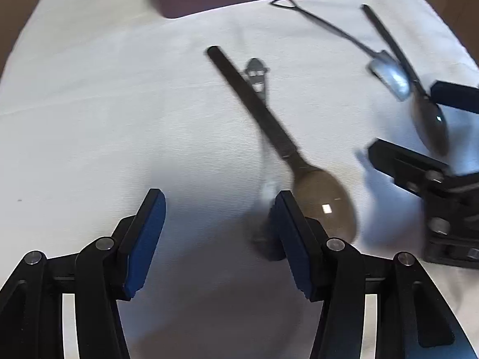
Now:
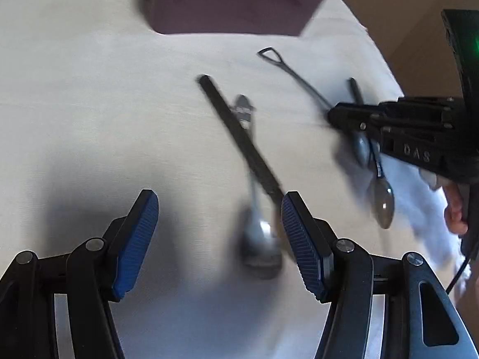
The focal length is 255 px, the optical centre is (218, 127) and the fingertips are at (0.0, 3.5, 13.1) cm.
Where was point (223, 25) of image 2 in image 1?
out of view
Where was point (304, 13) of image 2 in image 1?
out of view
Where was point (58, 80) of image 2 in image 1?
[78, 80]
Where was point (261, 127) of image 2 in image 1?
[276, 86]
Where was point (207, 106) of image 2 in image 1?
[216, 75]
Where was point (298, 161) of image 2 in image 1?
[321, 112]
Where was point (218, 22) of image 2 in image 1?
out of view
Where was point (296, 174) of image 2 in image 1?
[319, 125]
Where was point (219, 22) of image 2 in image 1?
out of view
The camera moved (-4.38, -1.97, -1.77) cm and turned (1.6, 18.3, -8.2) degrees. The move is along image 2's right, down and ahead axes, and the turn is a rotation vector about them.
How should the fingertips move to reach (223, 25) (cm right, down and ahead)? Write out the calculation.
Match in image 1: out of view, so can't triangulate
Estimated depth ≈ 22.7 cm
Right of the camera ≈ 0.5 cm
Down from the camera ≈ -9.6 cm
Offset = (right, down, depth) - fingertips = (0.5, -9.6, 22.7) - (0.0, 3.5, 13.1) = (0.5, -13.1, 9.6) cm
Between the fingers? no
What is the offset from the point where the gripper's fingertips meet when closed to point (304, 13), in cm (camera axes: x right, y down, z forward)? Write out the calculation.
Match in image 1: out of view, so can't triangulate
Estimated depth ≈ 23.9 cm
Right of the camera ≈ 9.1 cm
Down from the camera ≈ -11.9 cm
Offset = (right, down, depth) - fingertips = (9.1, -11.9, 23.9) - (0.0, 3.5, 13.1) = (9.1, -15.4, 10.8) cm
Between the fingers? no
